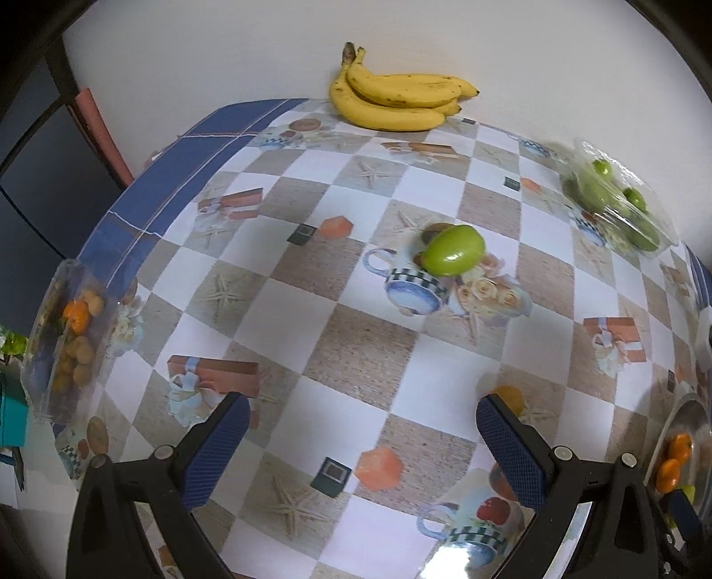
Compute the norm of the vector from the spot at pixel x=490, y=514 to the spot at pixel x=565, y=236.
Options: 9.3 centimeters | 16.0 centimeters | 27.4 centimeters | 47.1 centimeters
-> 27.4 centimeters
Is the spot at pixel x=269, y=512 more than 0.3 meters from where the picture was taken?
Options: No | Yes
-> No
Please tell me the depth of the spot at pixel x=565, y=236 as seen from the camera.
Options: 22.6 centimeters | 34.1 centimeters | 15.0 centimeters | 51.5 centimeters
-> 22.6 centimeters
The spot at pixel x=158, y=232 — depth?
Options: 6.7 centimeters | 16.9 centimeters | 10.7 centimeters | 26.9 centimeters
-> 26.9 centimeters
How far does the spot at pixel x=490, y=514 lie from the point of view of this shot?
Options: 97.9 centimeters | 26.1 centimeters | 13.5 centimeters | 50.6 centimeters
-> 13.5 centimeters
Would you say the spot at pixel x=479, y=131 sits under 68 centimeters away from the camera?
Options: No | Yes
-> Yes
